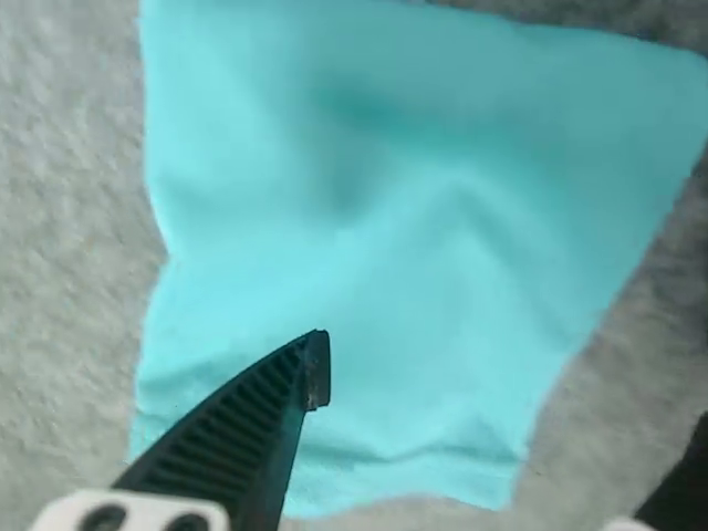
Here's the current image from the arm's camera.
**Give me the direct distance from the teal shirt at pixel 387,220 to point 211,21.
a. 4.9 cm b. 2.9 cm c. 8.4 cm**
c

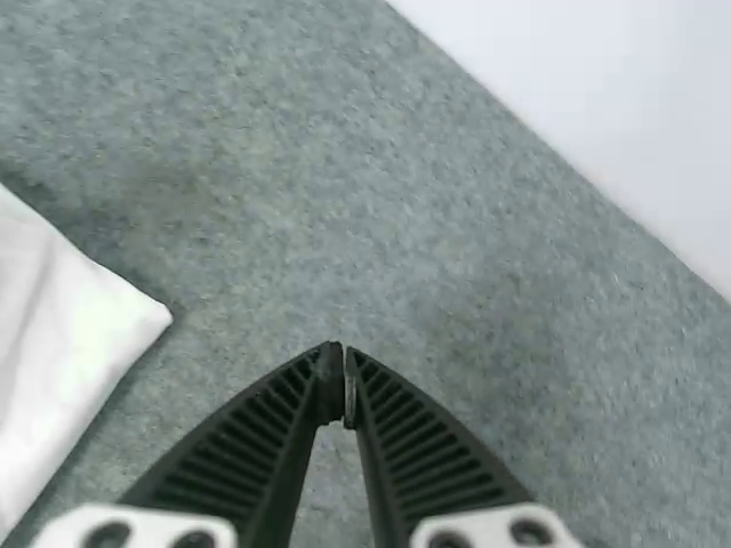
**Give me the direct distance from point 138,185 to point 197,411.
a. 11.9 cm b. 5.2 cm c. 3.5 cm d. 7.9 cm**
a

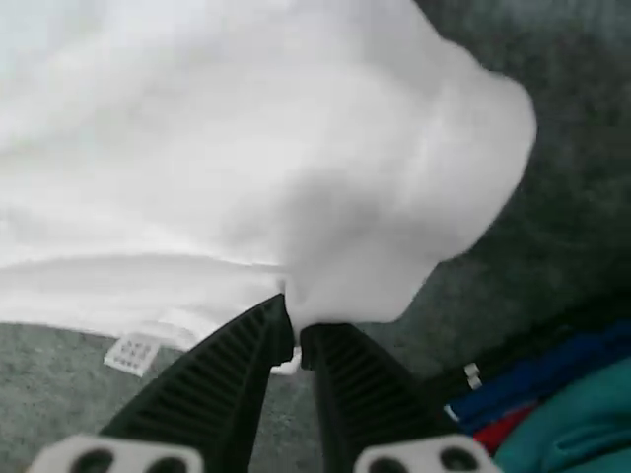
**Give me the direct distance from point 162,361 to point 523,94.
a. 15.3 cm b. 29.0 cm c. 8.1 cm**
a

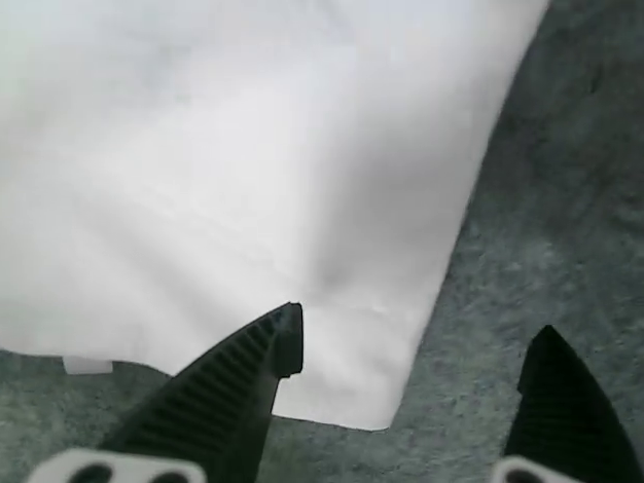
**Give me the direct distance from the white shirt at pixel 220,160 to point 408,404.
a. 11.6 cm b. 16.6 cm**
a

